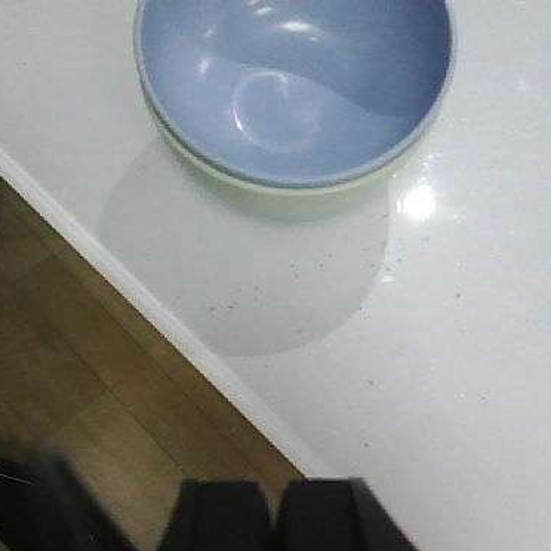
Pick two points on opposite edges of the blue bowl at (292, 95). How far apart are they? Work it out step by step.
True span ≈ 12.2 cm
Opposite edges: (145, 94), (439, 94)
Apparent span = 439 − 145 = 294 px
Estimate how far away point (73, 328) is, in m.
1.19
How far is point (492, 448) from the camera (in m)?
0.32
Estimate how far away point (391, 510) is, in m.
0.31
